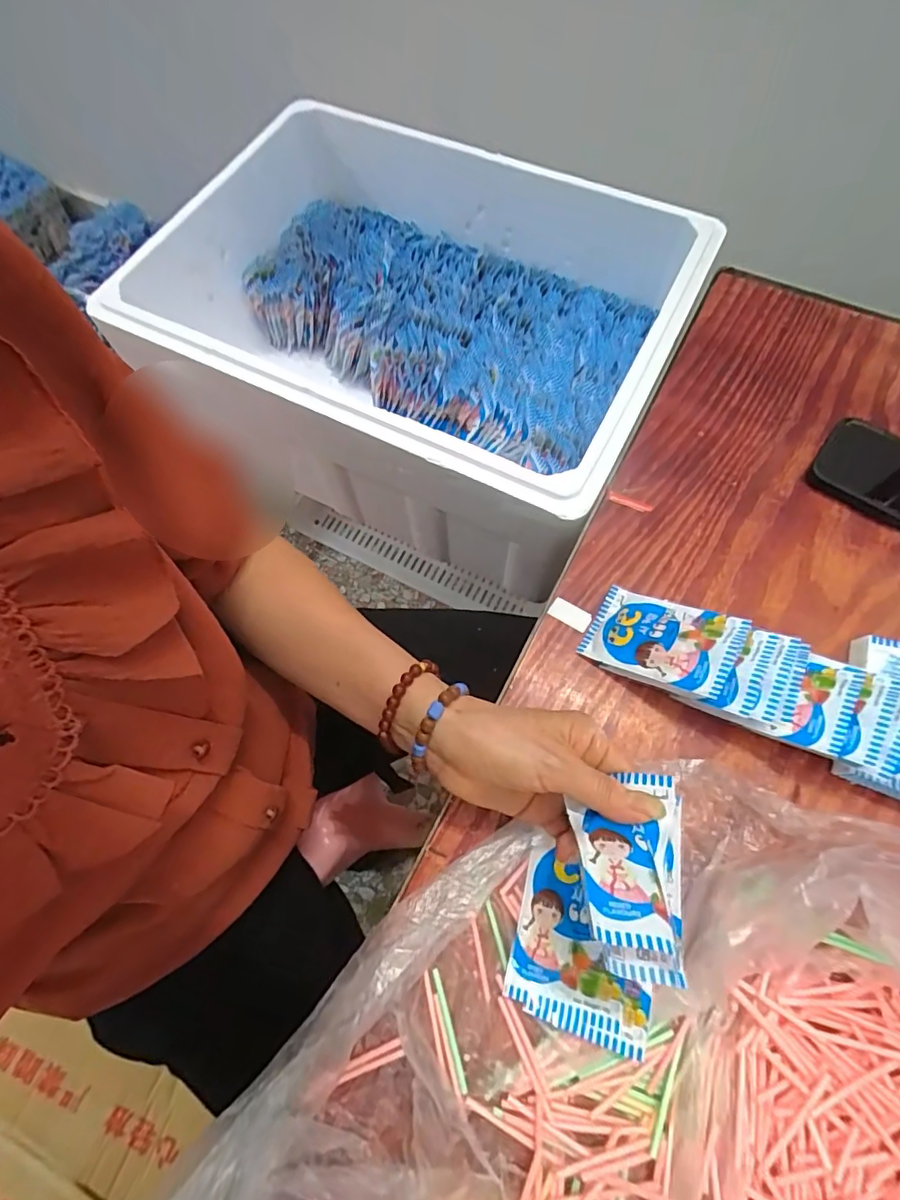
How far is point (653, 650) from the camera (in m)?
0.384
